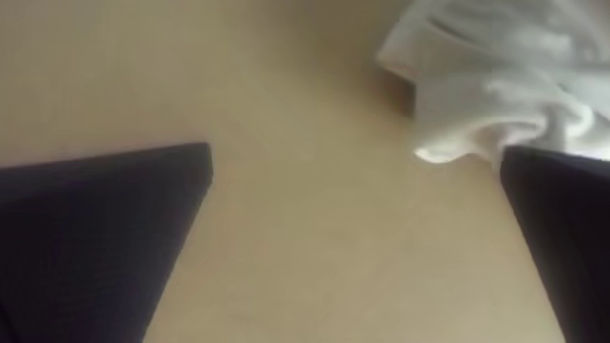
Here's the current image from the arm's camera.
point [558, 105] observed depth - 19 centimeters
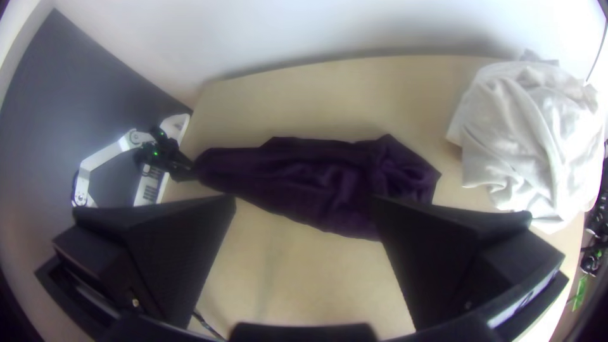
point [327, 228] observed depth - 35 centimeters
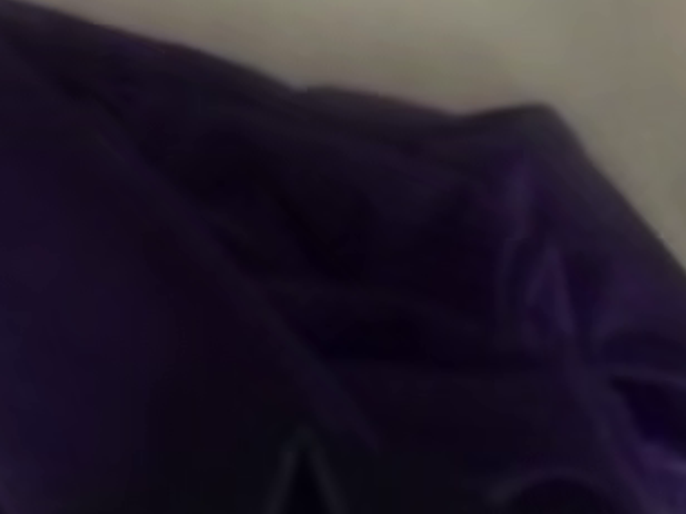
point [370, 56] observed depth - 24 centimeters
